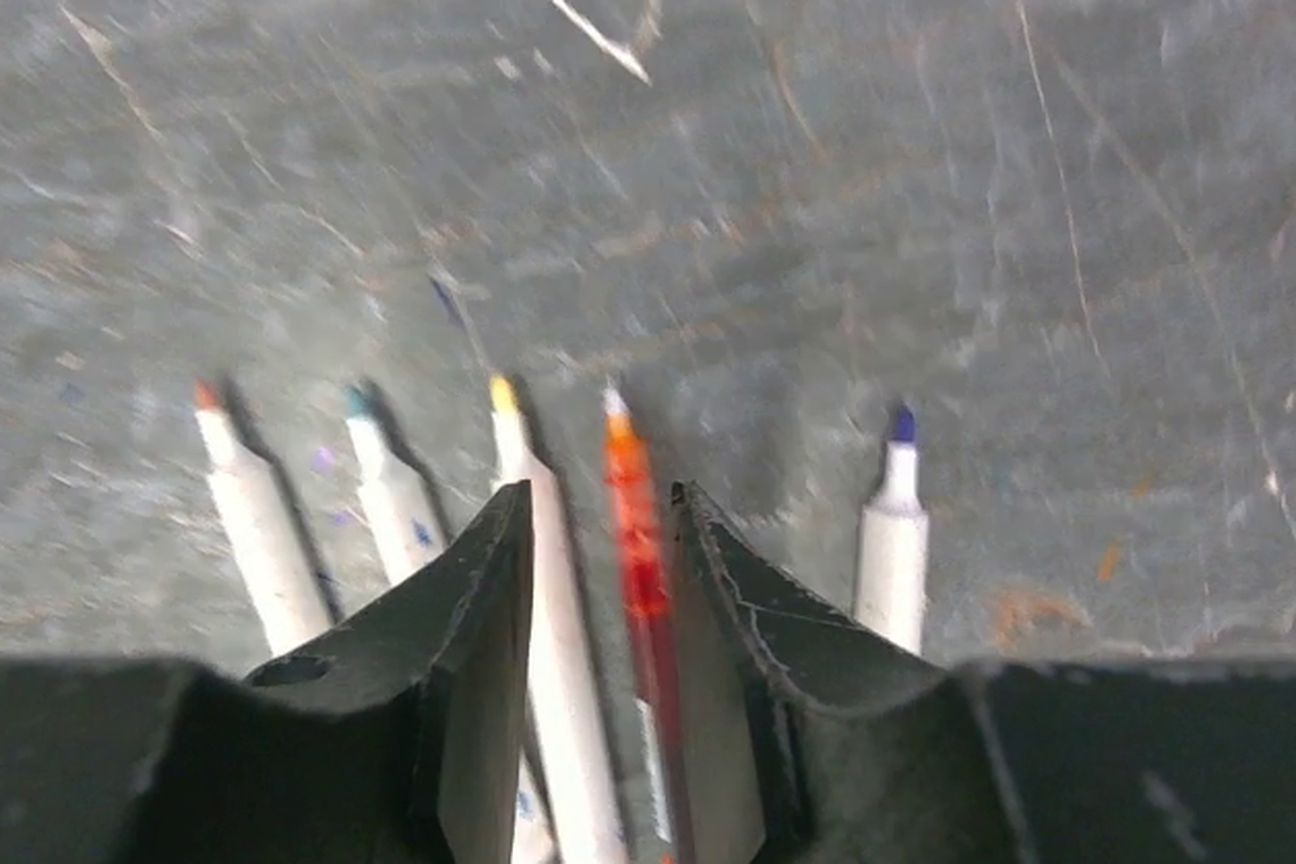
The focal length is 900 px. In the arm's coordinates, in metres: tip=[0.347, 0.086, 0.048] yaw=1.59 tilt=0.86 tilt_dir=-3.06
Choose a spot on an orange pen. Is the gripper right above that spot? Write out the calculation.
Orange pen: pixel (625, 449)
Spot straight below the gripper: (617, 476)
Gap right in the image ≈ 0.002 m
Gap up in the image ≈ 0.005 m
Image right, in the arm's axes = (cos(yaw), sin(yaw)) = (cos(1.59), sin(1.59)) = (-0.019, 1.000)
Image up, in the arm's axes = (-sin(yaw), cos(yaw)) = (-1.000, -0.019)
Move = gap right × image right + gap up × image up = 0.002 × (-0.019, 1.000) + 0.005 × (-1.000, -0.019) = (-0.005, 0.002) m
New position = tip + move = (0.347, 0.086) + (-0.005, 0.002) = (0.342, 0.088) m
Length of the move = √((-0.005)² + 0.002²) = 0.005 m
Lined up (within 0.02 m)? 0.005 < 0.02, so yes
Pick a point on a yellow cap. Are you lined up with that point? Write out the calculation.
Yellow cap: pixel (503, 395)
Spot straight below the gripper: (617, 476)
Gap right in the image ≈ -0.024 m
Gap up in the image ≈ 0.016 m
Image right, in the arm's axes = (cos(yaw), sin(yaw)) = (cos(1.59), sin(1.59)) = (-0.019, 1.000)
Image up, in the arm's axes = (-sin(yaw), cos(yaw)) = (-1.000, -0.019)
Move = gap right × image right + gap up × image up = -0.024 × (-0.019, 1.000) + 0.016 × (-1.000, -0.019) = (-0.016, -0.024) m
New position = tip + move = (0.347, 0.086) + (-0.016, -0.024) = (0.331, 0.062) m
Length of the move = √((-0.016)² + (-0.024)²) = 0.029 m
Lined up (within 0.02 m)? 0.029 ≥ 0.02, so no
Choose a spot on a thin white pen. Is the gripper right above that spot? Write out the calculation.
Thin white pen: pixel (563, 687)
Spot straight below the gripper: (617, 476)
Gap right in the image ≈ -0.011 m
Gap up in the image ≈ -0.043 m
Image right, in the arm's axes = (cos(yaw), sin(yaw)) = (cos(1.59), sin(1.59)) = (-0.019, 1.000)
Image up, in the arm's axes = (-sin(yaw), cos(yaw)) = (-1.000, -0.019)
Move = gap right × image right + gap up × image up = -0.011 × (-0.019, 1.000) + (-0.043) × (-1.000, -0.019) = (0.043, -0.010) m
New position = tip + move = (0.347, 0.086) + (0.043, -0.010) = (0.390, 0.076) m
Length of the move = √(0.043² + (-0.010)²) = 0.044 m
Lined up (within 0.02 m)? 0.044 ≥ 0.02, so no
